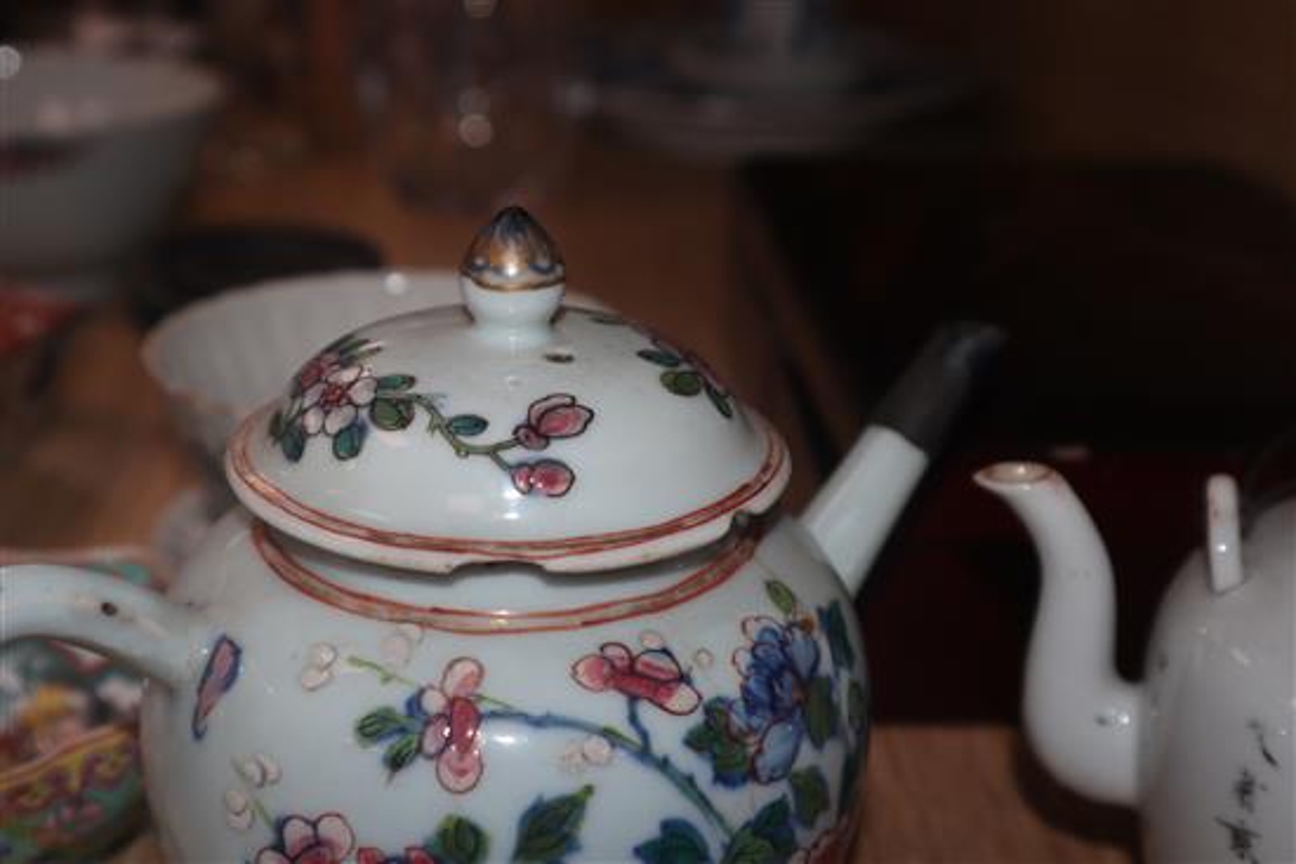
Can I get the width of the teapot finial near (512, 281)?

16mm

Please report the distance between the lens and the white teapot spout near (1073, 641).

453mm

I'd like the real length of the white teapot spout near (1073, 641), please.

57mm

